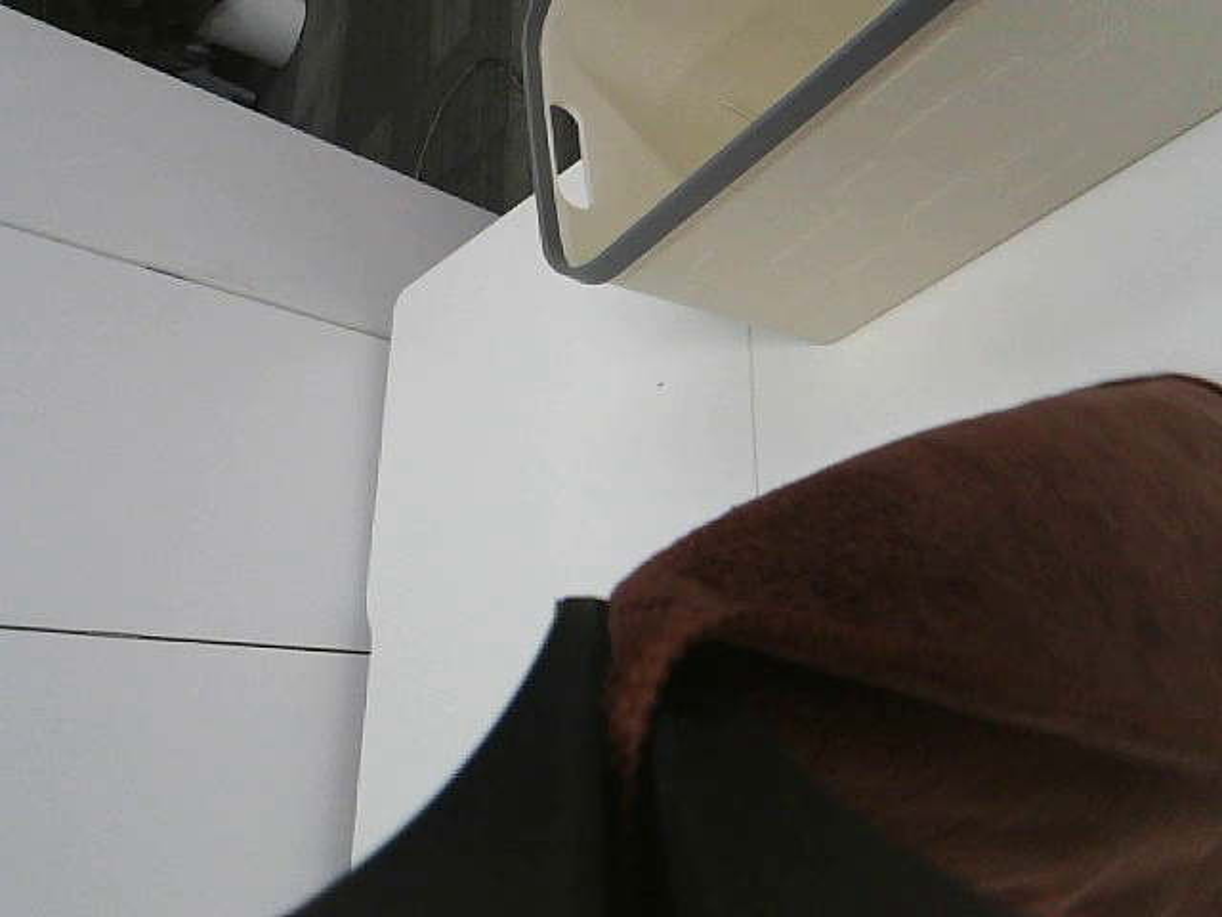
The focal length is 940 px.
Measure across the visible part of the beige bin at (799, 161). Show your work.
Real size ≈ 32.0 cm
Opposite edges: (535, 170), (1116, 170)
Size in pixels = 1116 - 535 = 581 px
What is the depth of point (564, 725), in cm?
8.6
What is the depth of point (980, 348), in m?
0.546
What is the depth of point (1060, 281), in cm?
51.7
